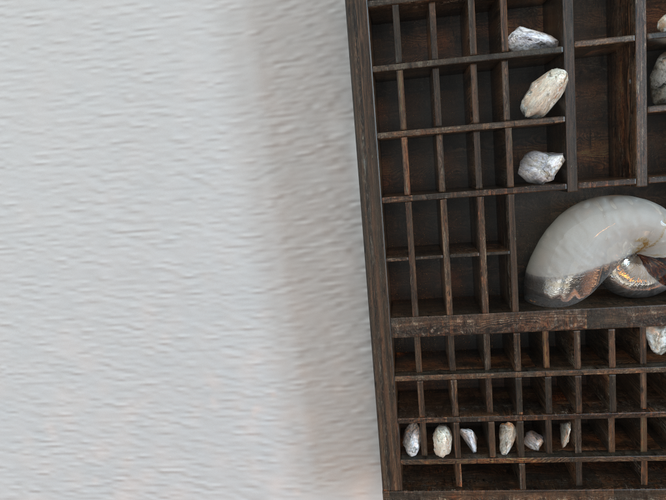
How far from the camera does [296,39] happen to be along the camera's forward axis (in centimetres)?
45

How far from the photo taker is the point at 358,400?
475 millimetres

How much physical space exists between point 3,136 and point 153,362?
231 mm

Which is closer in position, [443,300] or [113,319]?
[443,300]

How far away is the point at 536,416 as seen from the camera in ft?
1.30

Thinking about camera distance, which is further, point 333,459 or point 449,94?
point 333,459

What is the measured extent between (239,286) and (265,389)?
0.09m

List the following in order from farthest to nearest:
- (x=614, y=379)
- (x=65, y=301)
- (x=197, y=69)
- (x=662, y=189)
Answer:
(x=65, y=301) > (x=197, y=69) > (x=662, y=189) > (x=614, y=379)

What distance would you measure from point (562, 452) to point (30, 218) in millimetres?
462

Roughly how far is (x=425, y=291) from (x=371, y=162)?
4.7 inches

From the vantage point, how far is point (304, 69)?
45 centimetres

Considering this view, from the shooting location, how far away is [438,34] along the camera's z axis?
1.37 ft

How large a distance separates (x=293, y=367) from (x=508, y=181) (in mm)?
230

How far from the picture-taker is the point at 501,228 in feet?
1.35

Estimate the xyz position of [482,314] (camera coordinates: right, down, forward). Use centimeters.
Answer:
(10, 5, 39)

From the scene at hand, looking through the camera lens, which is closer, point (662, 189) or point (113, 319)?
point (662, 189)

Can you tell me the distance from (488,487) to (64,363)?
36 centimetres

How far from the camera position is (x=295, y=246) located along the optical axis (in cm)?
47

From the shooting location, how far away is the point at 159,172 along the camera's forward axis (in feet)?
1.57

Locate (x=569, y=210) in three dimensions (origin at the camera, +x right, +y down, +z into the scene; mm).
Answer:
(162, -24, 395)

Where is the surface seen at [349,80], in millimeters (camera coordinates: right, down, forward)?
(13, -129, 451)

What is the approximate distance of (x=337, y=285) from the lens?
47 centimetres

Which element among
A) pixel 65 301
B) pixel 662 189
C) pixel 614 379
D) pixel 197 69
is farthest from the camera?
pixel 65 301
